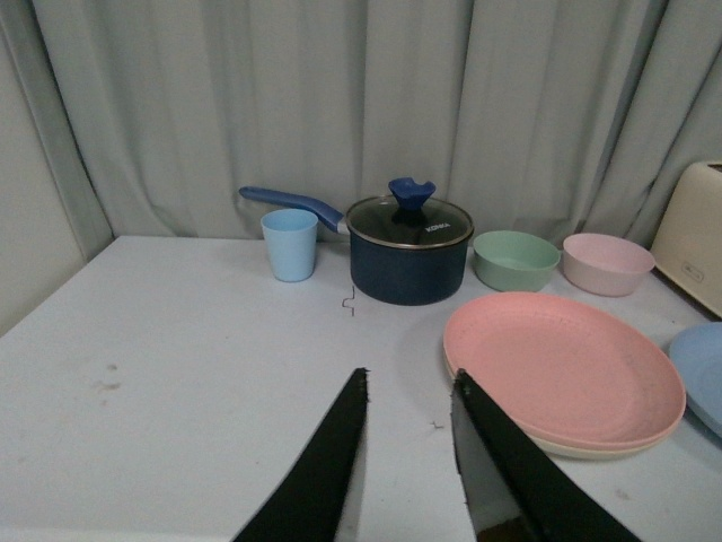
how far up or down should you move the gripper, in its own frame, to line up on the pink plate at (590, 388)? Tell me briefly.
Move the gripper 24.8 centimeters down.

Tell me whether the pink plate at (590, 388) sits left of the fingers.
No

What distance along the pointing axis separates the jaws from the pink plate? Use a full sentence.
The remaining forward travel before the fingers are even with the pink plate is 25.2 centimeters.

